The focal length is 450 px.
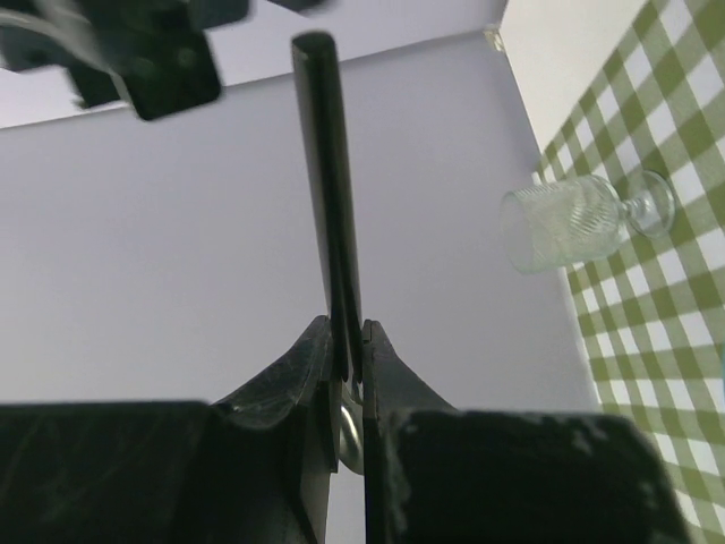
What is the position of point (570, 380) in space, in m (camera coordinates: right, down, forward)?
(0.235, 0.121, 0.511)

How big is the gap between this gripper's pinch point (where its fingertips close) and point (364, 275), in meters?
0.404

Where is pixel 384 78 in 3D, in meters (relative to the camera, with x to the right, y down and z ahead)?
(0.024, -0.276, 0.618)

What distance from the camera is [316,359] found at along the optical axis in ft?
0.334

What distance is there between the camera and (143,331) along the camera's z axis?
54.7cm

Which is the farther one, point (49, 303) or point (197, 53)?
point (49, 303)

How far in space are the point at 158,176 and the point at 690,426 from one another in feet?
2.134

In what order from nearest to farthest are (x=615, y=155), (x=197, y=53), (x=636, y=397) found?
(x=197, y=53)
(x=615, y=155)
(x=636, y=397)

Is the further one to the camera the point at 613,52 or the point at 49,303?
the point at 49,303

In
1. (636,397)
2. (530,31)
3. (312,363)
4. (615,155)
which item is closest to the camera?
(312,363)

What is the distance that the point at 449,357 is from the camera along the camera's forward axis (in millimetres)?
524

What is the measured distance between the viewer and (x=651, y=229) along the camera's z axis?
1.163ft

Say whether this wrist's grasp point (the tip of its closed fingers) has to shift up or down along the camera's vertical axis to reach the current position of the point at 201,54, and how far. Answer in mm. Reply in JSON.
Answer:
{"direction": "up", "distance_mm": 111}

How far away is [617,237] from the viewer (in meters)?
0.329

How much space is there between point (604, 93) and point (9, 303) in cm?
71.9

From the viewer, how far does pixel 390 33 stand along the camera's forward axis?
0.592 meters

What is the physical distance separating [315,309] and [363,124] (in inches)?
10.29

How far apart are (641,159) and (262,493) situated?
1.319 feet

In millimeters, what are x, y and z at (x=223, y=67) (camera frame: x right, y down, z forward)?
(-190, -276, 582)

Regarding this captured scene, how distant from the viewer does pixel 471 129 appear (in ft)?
1.944

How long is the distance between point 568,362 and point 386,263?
0.244m

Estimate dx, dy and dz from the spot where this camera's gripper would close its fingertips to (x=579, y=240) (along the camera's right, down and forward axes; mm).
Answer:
(162, -42, 177)

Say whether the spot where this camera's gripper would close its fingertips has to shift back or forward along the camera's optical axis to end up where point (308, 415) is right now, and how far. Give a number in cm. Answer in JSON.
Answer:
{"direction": "back", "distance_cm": 7.8}

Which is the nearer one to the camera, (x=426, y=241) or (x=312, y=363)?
(x=312, y=363)

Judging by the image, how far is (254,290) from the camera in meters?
0.553

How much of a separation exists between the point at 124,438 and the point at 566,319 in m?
0.559

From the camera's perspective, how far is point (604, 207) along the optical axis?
32.4 cm
